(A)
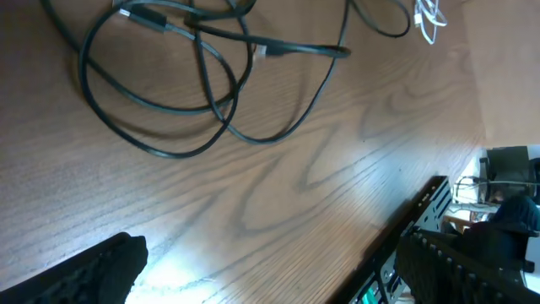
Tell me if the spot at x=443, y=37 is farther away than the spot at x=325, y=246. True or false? True.
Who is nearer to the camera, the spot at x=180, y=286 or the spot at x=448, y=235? The spot at x=180, y=286.
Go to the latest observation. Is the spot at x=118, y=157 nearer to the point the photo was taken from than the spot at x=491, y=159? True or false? True.
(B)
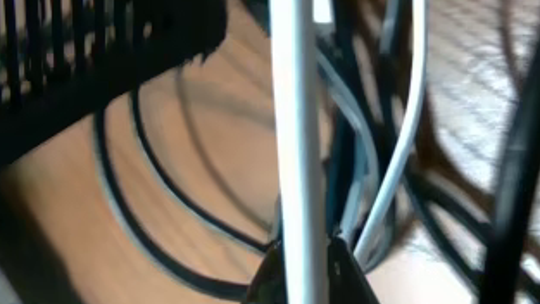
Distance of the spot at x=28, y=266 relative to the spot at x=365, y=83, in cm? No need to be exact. 30 cm.
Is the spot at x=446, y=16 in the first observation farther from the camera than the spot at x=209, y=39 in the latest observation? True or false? True.
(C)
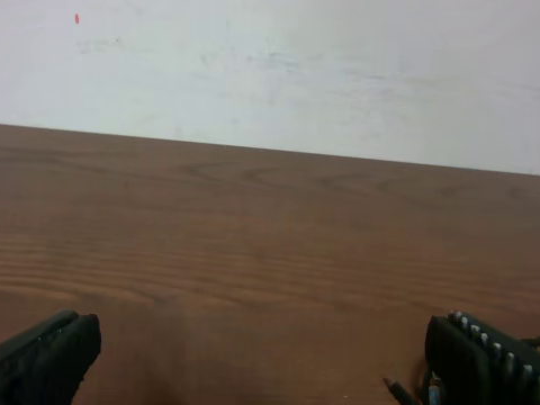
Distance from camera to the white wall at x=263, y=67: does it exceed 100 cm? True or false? False.
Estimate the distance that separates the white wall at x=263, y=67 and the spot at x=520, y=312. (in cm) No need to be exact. 45 cm.
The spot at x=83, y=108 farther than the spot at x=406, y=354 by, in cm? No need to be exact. 26 cm.
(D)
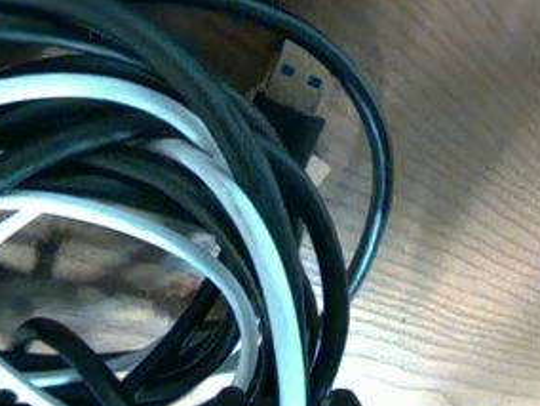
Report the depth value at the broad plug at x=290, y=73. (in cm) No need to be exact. 13 cm.
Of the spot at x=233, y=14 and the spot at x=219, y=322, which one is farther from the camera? The spot at x=219, y=322.
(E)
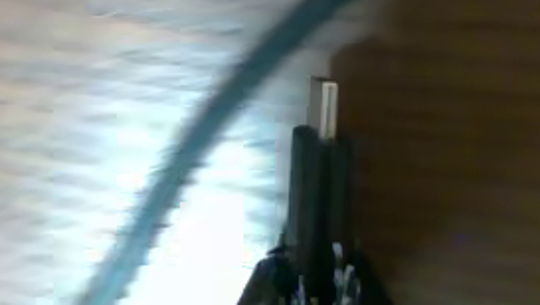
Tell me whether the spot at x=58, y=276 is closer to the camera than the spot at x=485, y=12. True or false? False.
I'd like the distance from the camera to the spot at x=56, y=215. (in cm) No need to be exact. 11 cm.
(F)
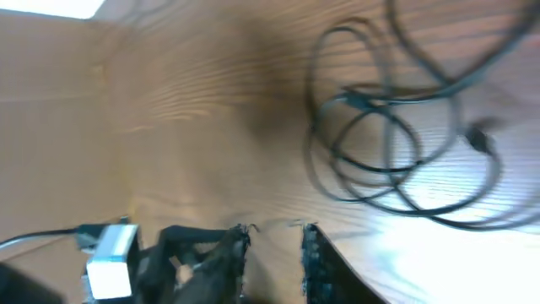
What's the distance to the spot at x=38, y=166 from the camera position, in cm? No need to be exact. 73 cm.
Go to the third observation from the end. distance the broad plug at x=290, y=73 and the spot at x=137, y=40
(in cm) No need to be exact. 5 cm.
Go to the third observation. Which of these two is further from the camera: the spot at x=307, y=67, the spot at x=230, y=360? The spot at x=307, y=67.
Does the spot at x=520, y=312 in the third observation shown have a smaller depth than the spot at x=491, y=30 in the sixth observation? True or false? False.
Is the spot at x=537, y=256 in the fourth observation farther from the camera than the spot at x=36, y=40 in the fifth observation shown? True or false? True.
